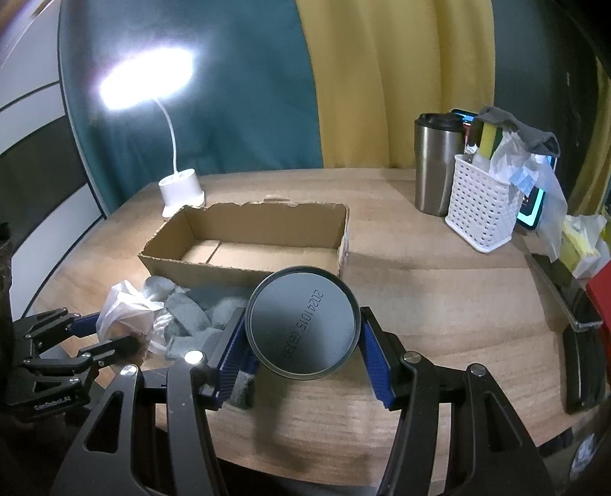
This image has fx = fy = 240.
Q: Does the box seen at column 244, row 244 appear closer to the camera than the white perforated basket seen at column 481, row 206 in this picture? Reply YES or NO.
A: NO
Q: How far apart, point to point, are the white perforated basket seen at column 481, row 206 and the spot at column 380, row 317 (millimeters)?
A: 204 mm
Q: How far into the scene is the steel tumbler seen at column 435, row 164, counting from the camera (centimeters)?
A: 29.8 cm
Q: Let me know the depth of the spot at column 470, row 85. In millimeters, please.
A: 316 mm
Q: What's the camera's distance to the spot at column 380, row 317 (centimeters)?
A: 22.9 cm
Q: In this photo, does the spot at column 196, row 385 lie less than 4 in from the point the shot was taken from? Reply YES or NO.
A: YES
